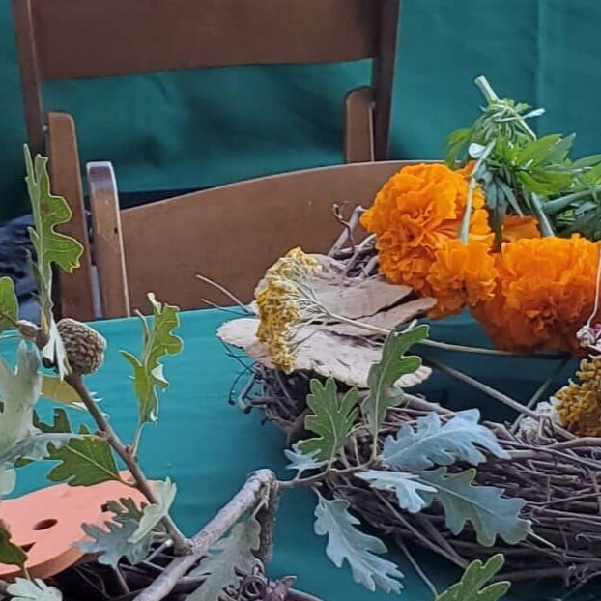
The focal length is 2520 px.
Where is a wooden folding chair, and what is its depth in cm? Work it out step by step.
Pixel: (204, 42)
Edges: (21, 81), (397, 10)
Size in the image = √((397 − 21)² + (81 − 10)²) = 383 px
Actual size ≈ 35.3 cm
Distance = focal length × actual size ÷ size in the image = 2520 × 35.3 ÷ 383 = 232.3 cm
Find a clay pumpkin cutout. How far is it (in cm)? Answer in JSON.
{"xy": [49, 527], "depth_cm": 155.3}
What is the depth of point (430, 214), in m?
1.685
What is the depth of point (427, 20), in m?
2.761
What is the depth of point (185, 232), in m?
2.086
